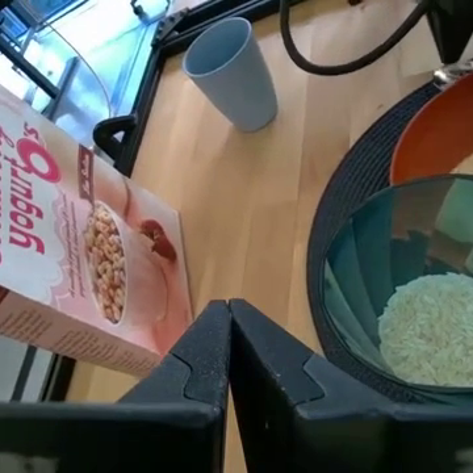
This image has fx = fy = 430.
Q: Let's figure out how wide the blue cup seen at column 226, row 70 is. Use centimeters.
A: about 6.5 cm
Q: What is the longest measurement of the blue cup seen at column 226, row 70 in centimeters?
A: about 11.7 cm
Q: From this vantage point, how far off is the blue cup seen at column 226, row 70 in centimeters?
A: about 40.9 cm
